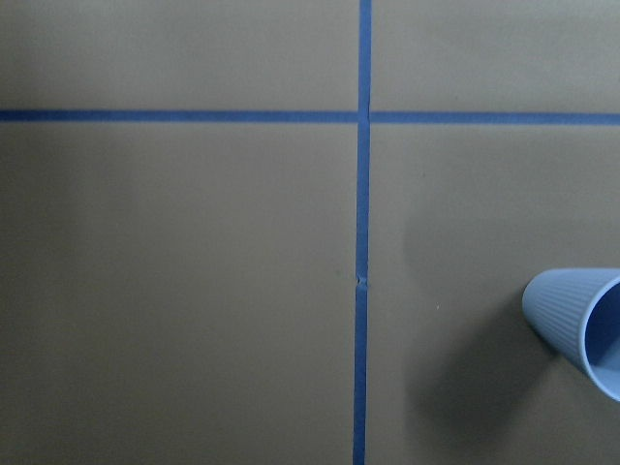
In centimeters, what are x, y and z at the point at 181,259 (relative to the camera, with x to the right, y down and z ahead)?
(-10.5, 2.0, 36.7)

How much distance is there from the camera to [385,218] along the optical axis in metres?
0.362

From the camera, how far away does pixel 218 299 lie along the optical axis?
1.206 ft

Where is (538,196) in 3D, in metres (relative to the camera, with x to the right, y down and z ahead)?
(0.181, -0.031, 0.358)

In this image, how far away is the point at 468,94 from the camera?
35.7 centimetres

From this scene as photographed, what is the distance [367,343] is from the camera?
1.199 feet

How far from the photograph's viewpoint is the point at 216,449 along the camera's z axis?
371 mm

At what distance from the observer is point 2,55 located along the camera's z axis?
14.38 inches

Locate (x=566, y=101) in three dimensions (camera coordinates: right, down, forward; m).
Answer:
(0.202, -0.106, 0.355)

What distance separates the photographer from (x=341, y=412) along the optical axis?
0.368m

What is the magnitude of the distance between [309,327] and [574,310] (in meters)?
0.189

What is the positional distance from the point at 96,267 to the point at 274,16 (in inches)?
9.79

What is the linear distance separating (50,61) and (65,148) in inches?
2.82

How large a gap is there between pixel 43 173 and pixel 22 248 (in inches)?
2.52

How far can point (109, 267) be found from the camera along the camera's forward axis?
36.9 cm

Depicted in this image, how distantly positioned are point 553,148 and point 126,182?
34.3 centimetres

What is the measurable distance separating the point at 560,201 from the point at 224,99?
0.919ft

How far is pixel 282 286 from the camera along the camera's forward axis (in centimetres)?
36.6
